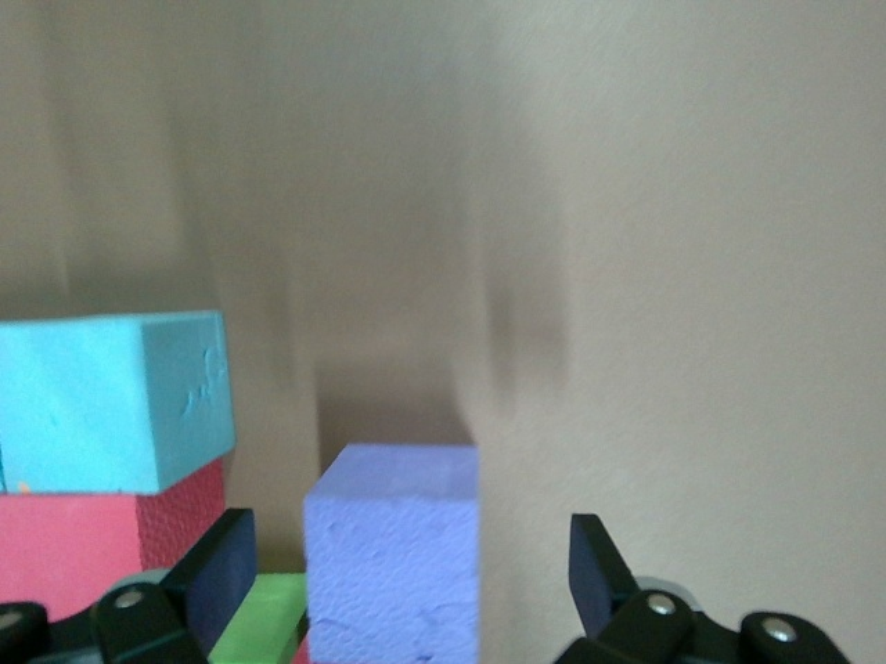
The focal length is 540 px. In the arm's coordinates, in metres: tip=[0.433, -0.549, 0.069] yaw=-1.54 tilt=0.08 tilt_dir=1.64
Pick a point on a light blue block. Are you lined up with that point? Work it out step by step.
Light blue block: pixel (112, 401)
Spot straight below the gripper: (418, 524)
Offset right in the image ≈ -0.104 m
Offset up in the image ≈ 0.041 m
Image right, in the arm's axes = (cos(yaw), sin(yaw)) = (cos(-1.54), sin(-1.54)) = (0.031, -1.000)
Image up, in the arm's axes = (-sin(yaw), cos(yaw)) = (1.000, 0.031)
Move = offset right · image right + offset up · image up = -0.104 · (0.031, -1.000) + 0.041 · (1.000, 0.031) = (0.038, 0.105) m
Goal = tip + move = (0.433, -0.549) + (0.038, 0.105) = (0.471, -0.444) m
Distance to move = √(0.038² + 0.105²) = 0.112 m
Lined up (within 0.02 m)? 0.112 ≥ 0.02, so no
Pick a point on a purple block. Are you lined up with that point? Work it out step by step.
Purple block: pixel (395, 555)
Spot straight below the gripper: (418, 524)
Offset right in the image ≈ -0.008 m
Offset up in the image ≈ -0.011 m
Image right, in the arm's axes = (cos(yaw), sin(yaw)) = (cos(-1.54), sin(-1.54)) = (0.031, -1.000)
Image up, in the arm's axes = (-sin(yaw), cos(yaw)) = (1.000, 0.031)
Move = offset right · image right + offset up · image up = -0.008 · (0.031, -1.000) + (-0.011) · (1.000, 0.031) = (-0.011, 0.008) m
Goal = tip + move = (0.433, -0.549) + (-0.011, 0.008) = (0.422, -0.541) m
Distance to move = √((-0.011)² + 0.008²) = 0.014 m
Lined up (within 0.02 m)? 0.014 < 0.02, so yes
